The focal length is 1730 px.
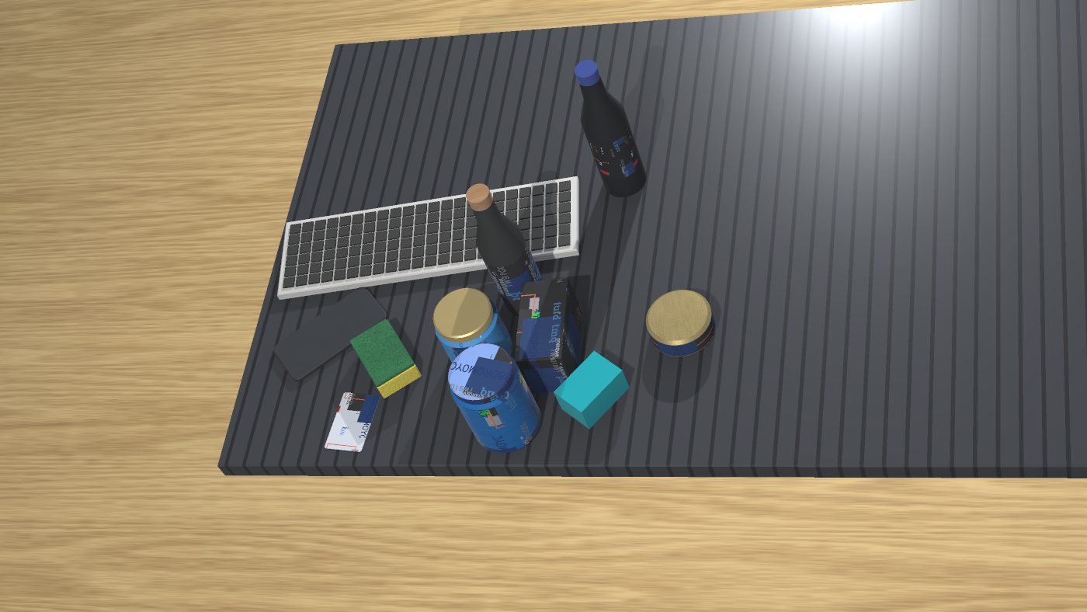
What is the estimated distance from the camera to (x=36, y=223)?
3.779 metres

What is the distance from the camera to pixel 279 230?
11.739ft

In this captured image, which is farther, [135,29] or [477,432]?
[135,29]

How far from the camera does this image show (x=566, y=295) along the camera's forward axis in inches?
86.97

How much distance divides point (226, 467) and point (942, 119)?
1.061 metres

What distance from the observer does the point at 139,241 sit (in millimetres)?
3666

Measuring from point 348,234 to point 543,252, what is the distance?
0.975 ft

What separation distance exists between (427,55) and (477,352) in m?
0.679

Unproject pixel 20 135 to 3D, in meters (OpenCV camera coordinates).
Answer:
(-1.197, -0.390, 3.956)

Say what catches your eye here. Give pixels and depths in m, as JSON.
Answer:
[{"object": "can", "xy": [680, 323], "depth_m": 2.190}, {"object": "bottle", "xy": [501, 248], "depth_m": 2.189}]

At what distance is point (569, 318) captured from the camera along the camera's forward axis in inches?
87.14

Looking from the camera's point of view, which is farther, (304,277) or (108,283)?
(108,283)

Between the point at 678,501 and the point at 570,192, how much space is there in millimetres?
792

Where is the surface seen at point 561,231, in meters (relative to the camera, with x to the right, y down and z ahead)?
(0.025, -0.101, 2.349)

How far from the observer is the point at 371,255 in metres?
2.414

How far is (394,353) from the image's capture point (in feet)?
7.486

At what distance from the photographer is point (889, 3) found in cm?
245.2
